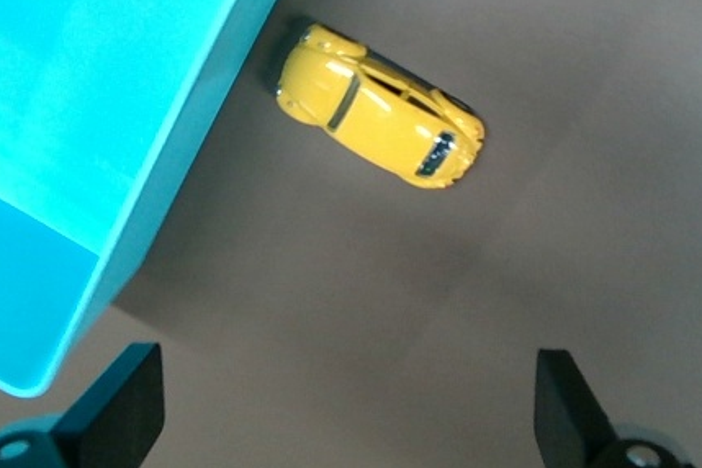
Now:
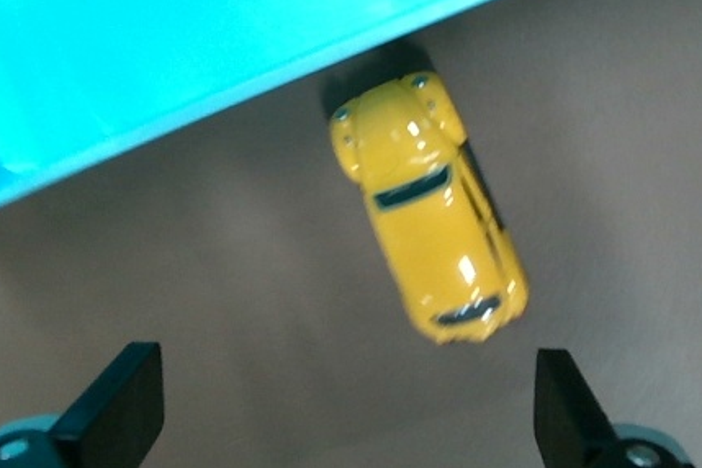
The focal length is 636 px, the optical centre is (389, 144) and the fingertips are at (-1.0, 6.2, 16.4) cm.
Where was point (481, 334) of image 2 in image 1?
[465, 160]
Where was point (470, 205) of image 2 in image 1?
[385, 88]
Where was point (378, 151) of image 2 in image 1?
[312, 97]
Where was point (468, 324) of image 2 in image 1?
[446, 159]
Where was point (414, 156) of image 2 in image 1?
[335, 84]
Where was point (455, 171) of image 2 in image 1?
[361, 75]
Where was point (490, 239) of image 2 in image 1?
[416, 102]
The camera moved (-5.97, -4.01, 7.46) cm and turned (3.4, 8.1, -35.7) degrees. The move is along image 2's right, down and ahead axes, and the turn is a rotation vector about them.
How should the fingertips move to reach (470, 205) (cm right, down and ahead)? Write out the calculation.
In image 1: (385, 88)
Lens distortion: small
With the camera's turn undone = (385, 88) rotated by (-3.4, -8.1, 35.7) degrees = (323, 104)
Parallax in x = 323 - 470 = -147 px
Pixels from centre = 323 - 389 = -66 px
Depth = (focal length * move right - pixels from centre * move ahead) / parallax = (636 * (-5.97) - (-66) * 7.46) / (-147) = (-3796.92 - (-492.36)) / (-147) = -3304.56 / (-147) = 22.5 cm
Right of the camera = (x - centre x) * depth / focal length = (470 - 389) * 22.5 / 636 = 2.9 cm
Down from the camera = (y - centre y) * depth / focal length = (205 - 144) * 22.5 / 636 = 2.2 cm
From the fingertips = (right, down, depth) - fingertips = (2.9, 2.2, 22.5) - (-1.0, 6.2, 16.4) = (3.9, -4.0, 6.1) cm
Is that point where the fingertips would close? no
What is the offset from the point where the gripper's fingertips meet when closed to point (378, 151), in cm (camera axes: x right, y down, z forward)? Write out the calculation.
In image 1: (312, 97)
Lens distortion: small
With the camera's turn undone = (312, 97) rotated by (-3.4, -8.1, 35.7) degrees = (257, 68)
Parallax in x = 257 - 378 = -121 px
Pixels from centre = 257 - 389 = -132 px
Depth = (focal length * move right - pixels from centre * move ahead) / parallax = (636 * (-5.97) - (-132) * 7.46) / (-121) = (-3796.92 - (-984.72)) / (-121) = -2812.2 / (-121) = 23.2 cm
Right of the camera = (x - centre x) * depth / focal length = (378 - 389) * 23.2 / 636 = -0.4 cm
Down from the camera = (y - centre y) * depth / focal length = (151 - 144) * 23.2 / 636 = 0.3 cm
From the fingertips = (right, down, depth) - fingertips = (-0.4, 0.3, 23.2) - (-1.0, 6.2, 16.4) = (0.6, -5.9, 6.8) cm
Is that point where the fingertips would close? no
